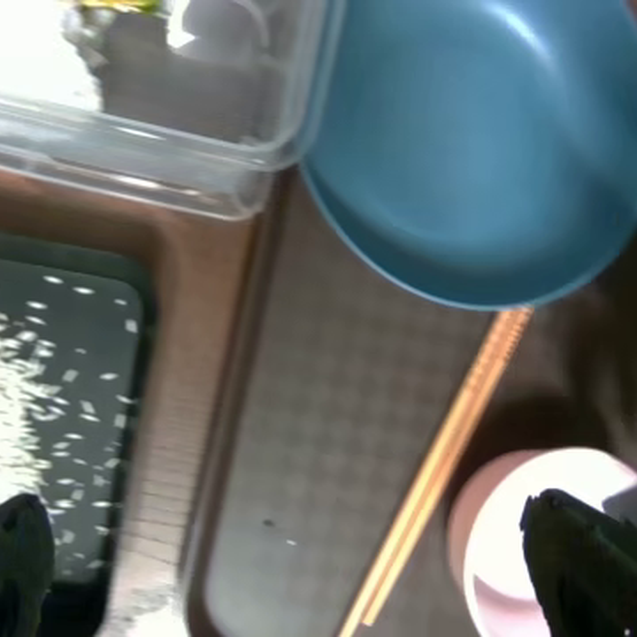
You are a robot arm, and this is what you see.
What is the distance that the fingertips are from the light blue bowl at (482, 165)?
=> About 296 mm
